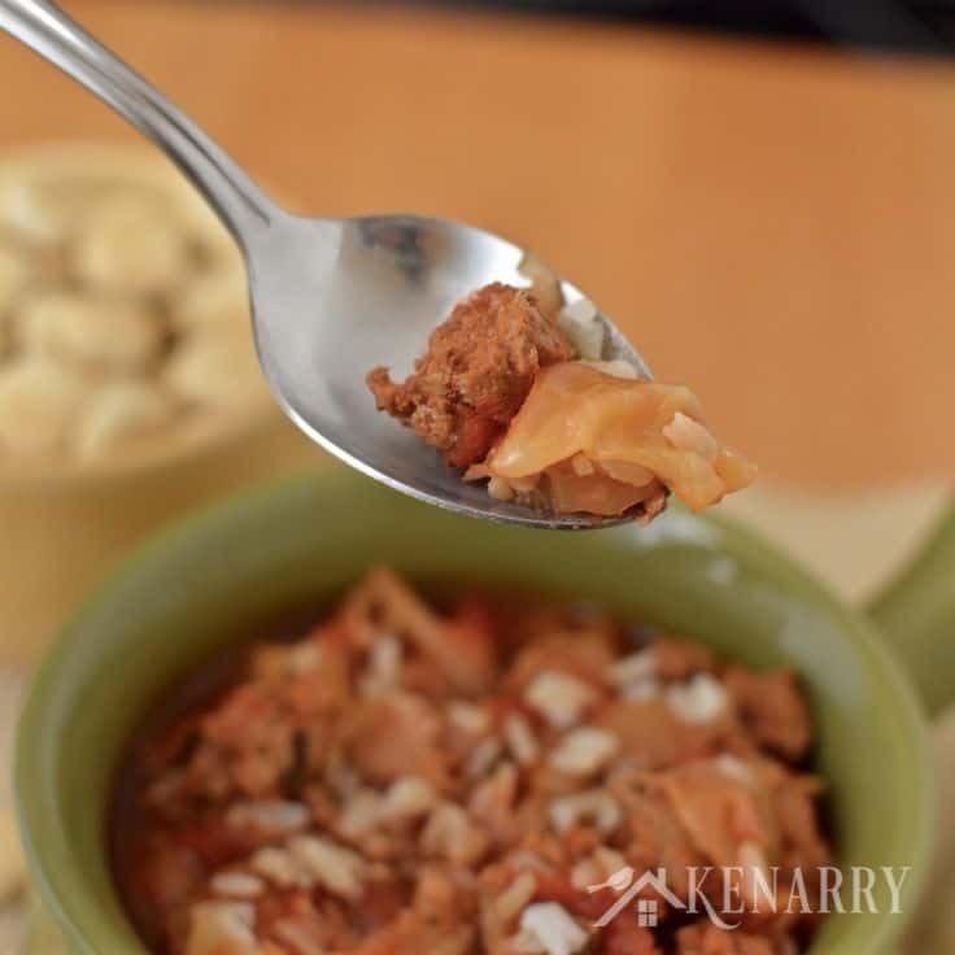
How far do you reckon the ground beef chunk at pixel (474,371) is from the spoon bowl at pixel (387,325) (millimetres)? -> 27 mm
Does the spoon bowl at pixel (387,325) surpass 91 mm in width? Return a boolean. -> false
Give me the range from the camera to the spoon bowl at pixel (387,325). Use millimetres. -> 309 mm
